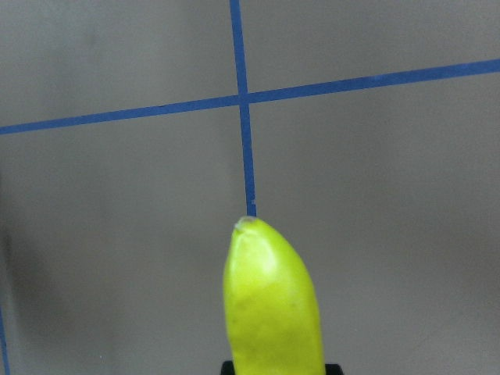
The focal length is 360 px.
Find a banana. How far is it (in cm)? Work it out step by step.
Location: (273, 328)
Edges: (224, 302), (314, 292)
Size in pixels = √((314 - 224)² + (302 - 292)²) = 91 px
True size ≈ 3.1 cm
Distance from the camera = focal length × true size / size in pixels = 360 × 3.1 / 91 = 12.3 cm
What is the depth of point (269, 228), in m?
0.127
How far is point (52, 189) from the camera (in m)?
0.457
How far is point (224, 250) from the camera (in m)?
0.384
